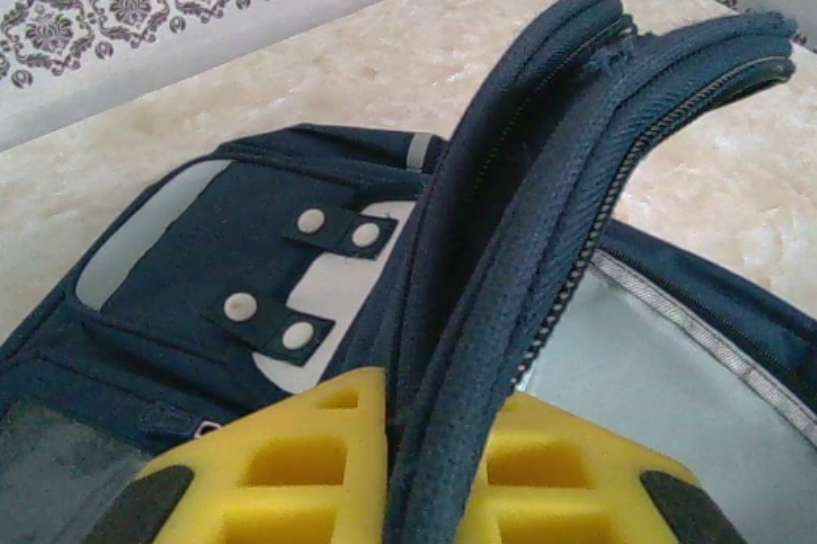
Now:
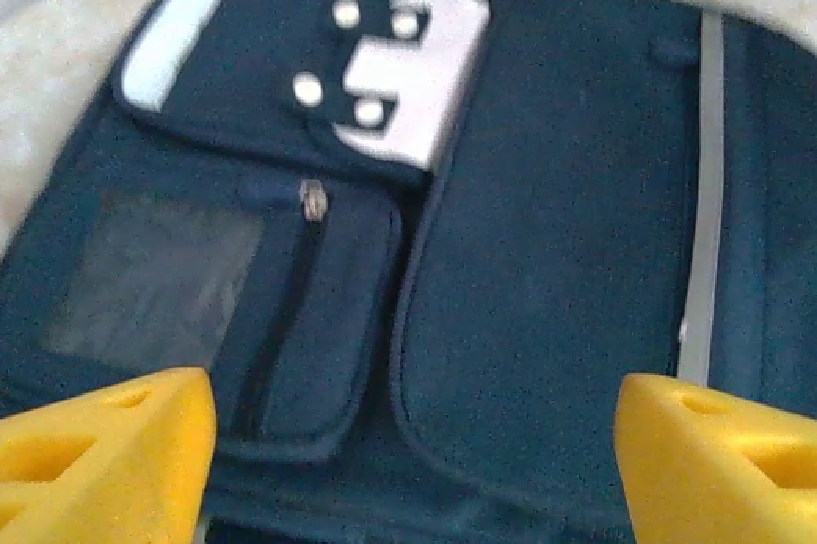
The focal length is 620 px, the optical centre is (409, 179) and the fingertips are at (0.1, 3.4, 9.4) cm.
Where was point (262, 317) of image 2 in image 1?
out of view
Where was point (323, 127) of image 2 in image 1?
[244, 350]
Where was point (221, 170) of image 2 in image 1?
[131, 387]
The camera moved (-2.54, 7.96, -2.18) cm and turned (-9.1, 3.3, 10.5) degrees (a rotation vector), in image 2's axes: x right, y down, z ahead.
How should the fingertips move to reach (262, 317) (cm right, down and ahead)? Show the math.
In image 1: out of view, so can't triangulate
Depth ≈ 25.6 cm
Right of the camera = (x - centre x) · depth / focal length = (262 - 409) · 25.6 / 620 = -6.1 cm
Down from the camera = (y - centre y) · depth / focal length = (317 - 179) · 25.6 / 620 = 5.7 cm
From the fingertips = (right, down, depth) - fingertips = (-6.1, 5.7, 25.6) - (0.1, 3.4, 9.4) = (-6.2, 2.3, 16.2) cm
Between the fingers? no
